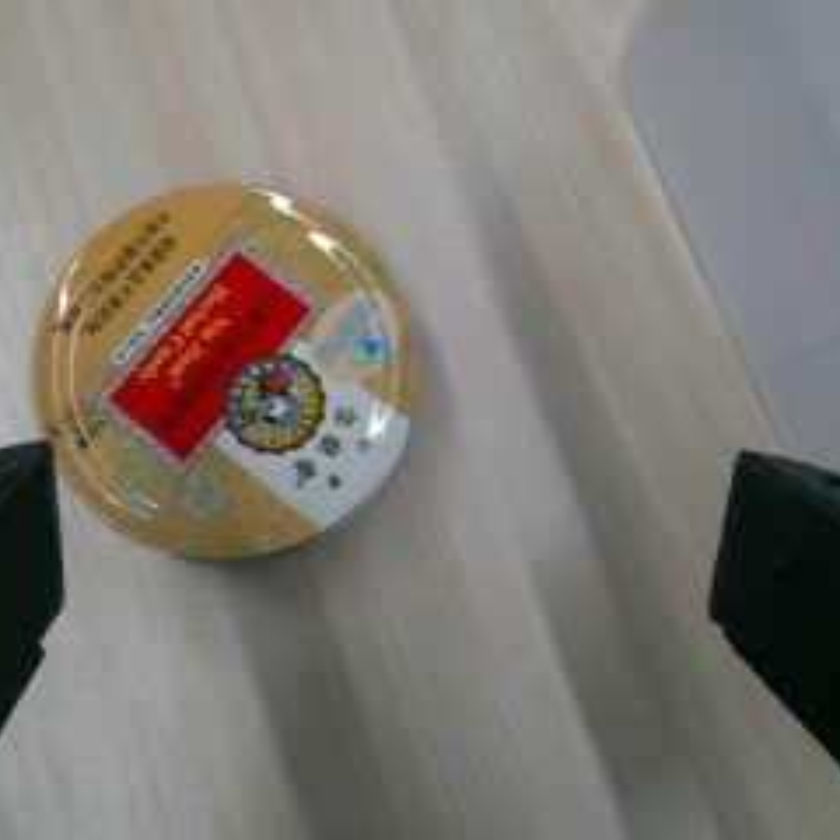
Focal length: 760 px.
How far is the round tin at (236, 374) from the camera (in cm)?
13.8
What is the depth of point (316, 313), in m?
0.14
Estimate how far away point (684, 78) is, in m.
0.18
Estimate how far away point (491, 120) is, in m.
0.17
